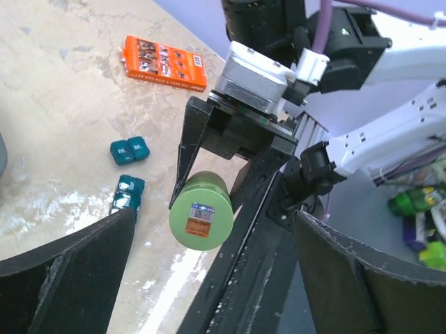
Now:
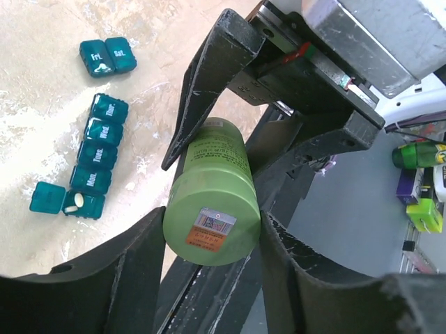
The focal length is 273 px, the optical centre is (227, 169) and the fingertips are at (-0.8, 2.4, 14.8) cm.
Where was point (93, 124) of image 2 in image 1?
[119, 196]
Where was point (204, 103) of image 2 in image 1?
[189, 152]
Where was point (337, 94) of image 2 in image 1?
[263, 128]
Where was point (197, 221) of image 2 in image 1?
[191, 213]
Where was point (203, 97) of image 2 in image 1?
[188, 148]
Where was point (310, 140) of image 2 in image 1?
[259, 161]
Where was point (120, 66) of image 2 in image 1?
[138, 155]
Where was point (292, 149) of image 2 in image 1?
[251, 172]
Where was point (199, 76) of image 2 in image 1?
[183, 135]
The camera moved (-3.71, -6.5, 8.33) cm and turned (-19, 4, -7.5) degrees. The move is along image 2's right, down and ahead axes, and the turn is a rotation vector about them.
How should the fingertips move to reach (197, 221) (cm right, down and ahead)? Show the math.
Match in image 1: (191, 213)
Lens distortion: small
Without the rotation = (191, 213) rotated by (19, -4, 7.5) degrees = (172, 115)
Disparity in y = 115 - 221 = -106 px
Pixels from centre = 115 - 169 = -54 px
Depth = (focal length * move down - pixels from centre * move ahead) / disparity = (273 * (-6.5) - (-54) * 8.33) / (-106) = (-1774.5 - (-449.82)) / (-106) = -1324.68 / (-106) = 12.5 cm
Right of the camera = (x - centre x) * depth / focal length = (197 - 227) * 12.5 / 273 = -1.4 cm
Down from the camera = (y - centre y) * depth / focal length = (221 - 169) * 12.5 / 273 = 2.4 cm
From the fingertips = (right, down, depth) - fingertips = (-1.4, 2.4, 12.5) - (-0.8, 2.4, 14.8) = (-0.6, 0.0, -2.3) cm
Would closing now pinch that exact spot? maybe
